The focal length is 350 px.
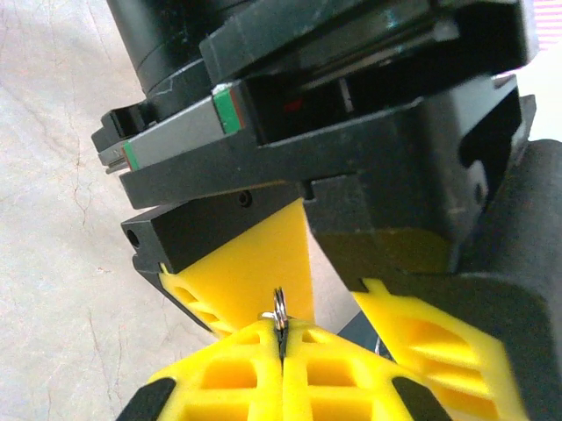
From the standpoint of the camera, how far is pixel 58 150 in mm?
276

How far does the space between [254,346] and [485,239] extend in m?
0.052

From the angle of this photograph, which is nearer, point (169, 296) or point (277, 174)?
point (277, 174)

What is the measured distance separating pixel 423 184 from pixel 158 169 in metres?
0.049

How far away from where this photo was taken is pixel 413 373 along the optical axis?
0.214 ft

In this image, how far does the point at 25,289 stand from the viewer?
0.237 metres

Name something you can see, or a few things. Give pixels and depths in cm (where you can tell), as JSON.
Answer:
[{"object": "key", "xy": [281, 326], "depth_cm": 8.5}, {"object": "small silvery split ring", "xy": [279, 307]}]

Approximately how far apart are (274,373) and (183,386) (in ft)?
0.055

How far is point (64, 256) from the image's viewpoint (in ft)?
0.827

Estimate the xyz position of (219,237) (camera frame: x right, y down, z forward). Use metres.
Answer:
(-0.017, 0.007, 0.101)

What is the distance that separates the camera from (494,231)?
45mm

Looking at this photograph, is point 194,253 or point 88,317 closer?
point 194,253

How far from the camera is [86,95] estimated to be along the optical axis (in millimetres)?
300

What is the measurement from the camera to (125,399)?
0.773 ft

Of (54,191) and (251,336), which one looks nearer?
(251,336)

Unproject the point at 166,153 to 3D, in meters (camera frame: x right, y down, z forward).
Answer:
(-0.020, -0.011, 0.063)

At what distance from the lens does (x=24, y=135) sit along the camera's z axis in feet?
0.889

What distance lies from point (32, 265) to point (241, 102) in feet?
0.866
